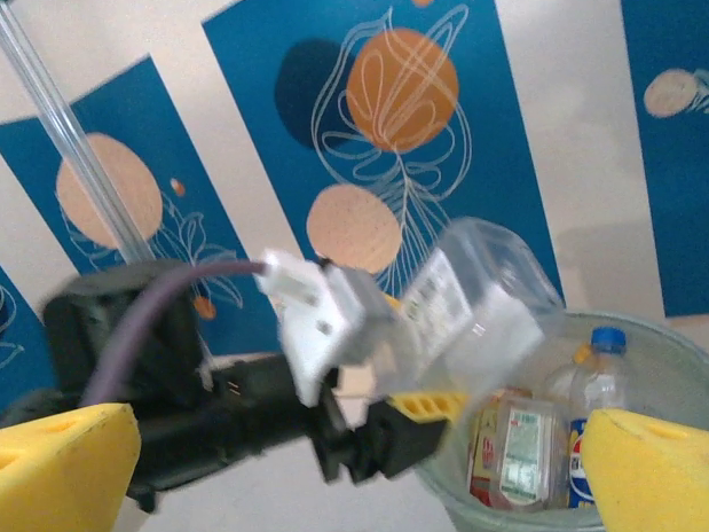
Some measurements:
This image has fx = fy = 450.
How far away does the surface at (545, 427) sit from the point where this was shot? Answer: 40.2 cm
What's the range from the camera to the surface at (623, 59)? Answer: 51.5 cm
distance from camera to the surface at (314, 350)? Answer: 23.9 cm
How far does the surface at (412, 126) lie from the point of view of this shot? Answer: 64.3 cm
